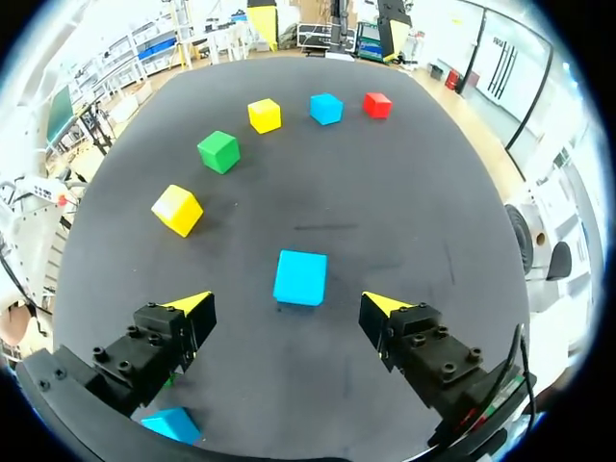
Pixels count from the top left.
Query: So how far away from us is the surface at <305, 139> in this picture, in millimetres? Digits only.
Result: 226
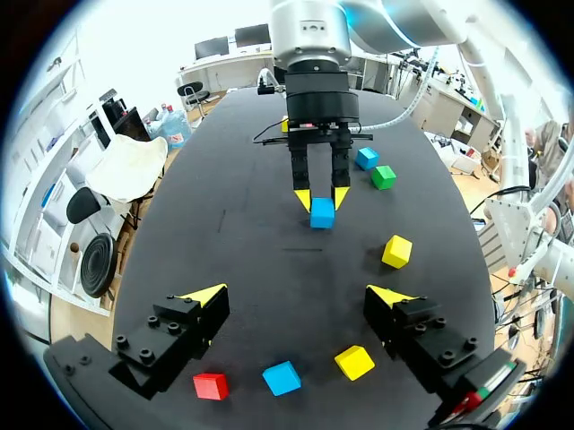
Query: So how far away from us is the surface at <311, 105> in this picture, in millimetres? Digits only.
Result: 135
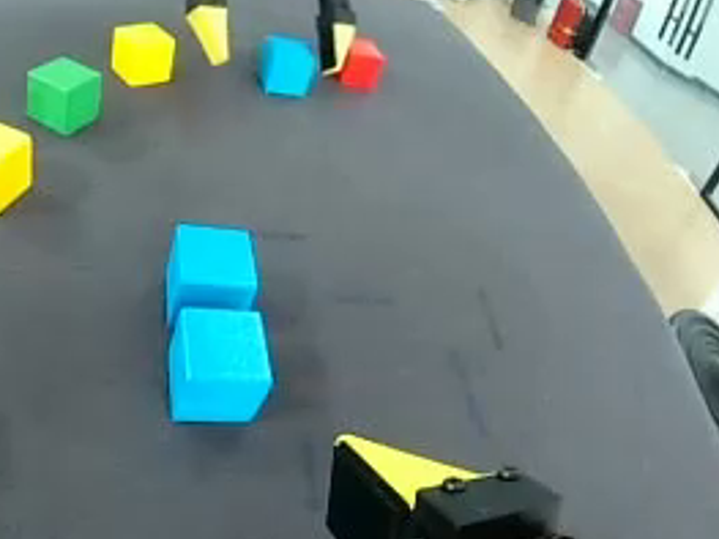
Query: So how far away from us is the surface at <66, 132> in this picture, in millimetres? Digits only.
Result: 276
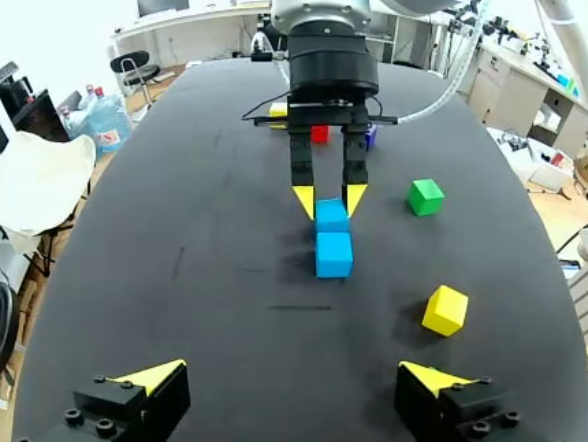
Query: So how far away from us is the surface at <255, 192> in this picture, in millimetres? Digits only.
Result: 341
